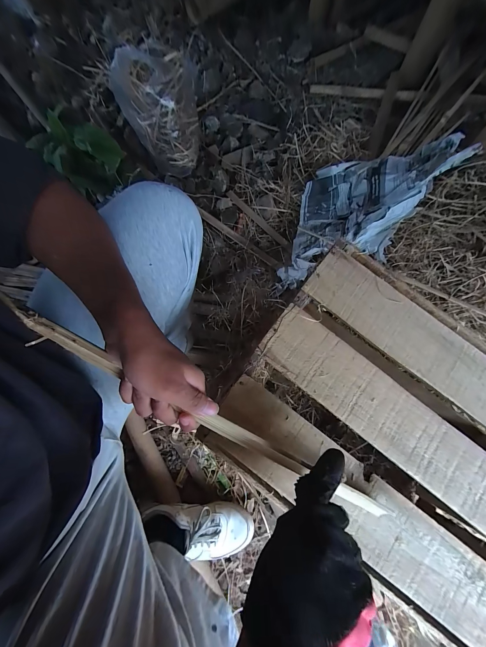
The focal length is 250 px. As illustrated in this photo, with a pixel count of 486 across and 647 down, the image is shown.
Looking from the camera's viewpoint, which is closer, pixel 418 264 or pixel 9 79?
pixel 418 264

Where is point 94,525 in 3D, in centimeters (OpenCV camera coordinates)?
(-20.4, 27.7, 34.8)

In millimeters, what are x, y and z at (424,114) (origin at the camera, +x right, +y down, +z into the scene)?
(648, -745, 905)

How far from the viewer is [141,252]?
33.8cm

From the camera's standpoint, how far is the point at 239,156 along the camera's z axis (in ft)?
3.225

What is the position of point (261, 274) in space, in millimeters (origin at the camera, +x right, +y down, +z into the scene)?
(60, -157, 809)

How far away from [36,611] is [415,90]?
1712mm

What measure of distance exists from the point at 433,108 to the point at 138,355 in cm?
131.1

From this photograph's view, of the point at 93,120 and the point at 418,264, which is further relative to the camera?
the point at 93,120

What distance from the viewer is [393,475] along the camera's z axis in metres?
0.336

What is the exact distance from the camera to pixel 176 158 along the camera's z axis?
33.80 inches

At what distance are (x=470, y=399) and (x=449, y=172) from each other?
0.739 metres

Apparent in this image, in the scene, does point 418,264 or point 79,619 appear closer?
point 79,619

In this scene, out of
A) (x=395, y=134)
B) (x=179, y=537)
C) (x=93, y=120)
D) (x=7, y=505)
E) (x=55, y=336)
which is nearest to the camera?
(x=7, y=505)

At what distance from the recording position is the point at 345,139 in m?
0.888

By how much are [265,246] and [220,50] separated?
3.536 ft

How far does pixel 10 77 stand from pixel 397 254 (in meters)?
1.586

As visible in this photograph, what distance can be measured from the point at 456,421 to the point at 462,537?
14.0cm

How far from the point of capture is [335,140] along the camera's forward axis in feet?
2.888

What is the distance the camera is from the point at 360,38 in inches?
41.63

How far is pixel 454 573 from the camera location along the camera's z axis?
12.48 inches

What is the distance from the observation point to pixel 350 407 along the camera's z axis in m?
0.345

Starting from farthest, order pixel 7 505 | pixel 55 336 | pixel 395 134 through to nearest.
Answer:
pixel 395 134 > pixel 55 336 > pixel 7 505
